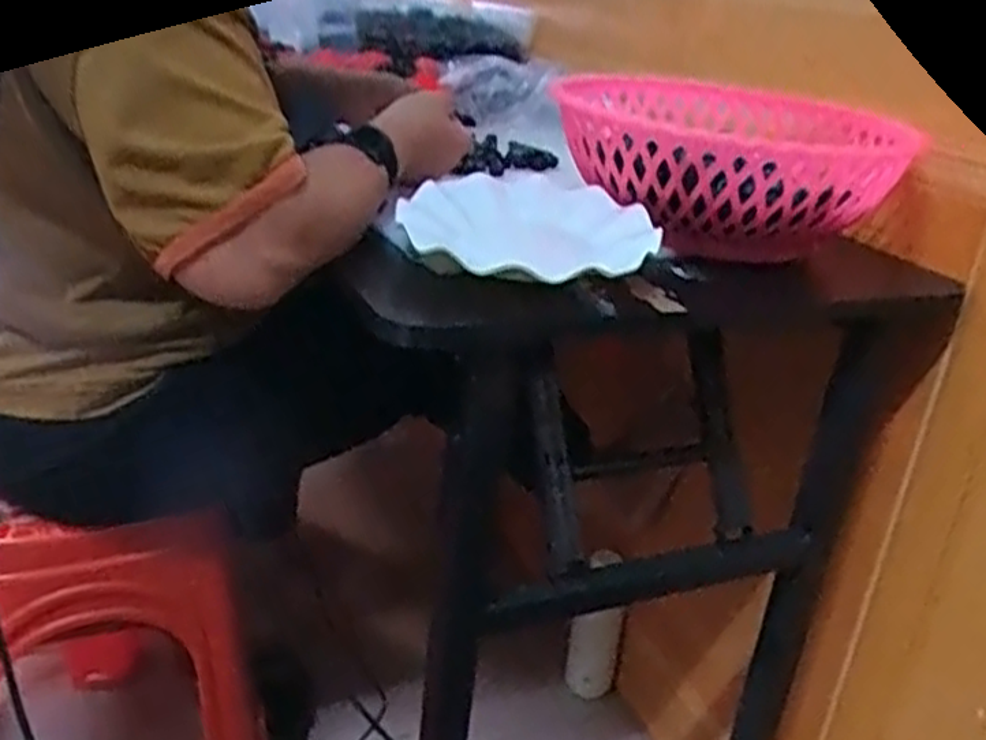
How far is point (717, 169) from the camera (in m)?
0.744
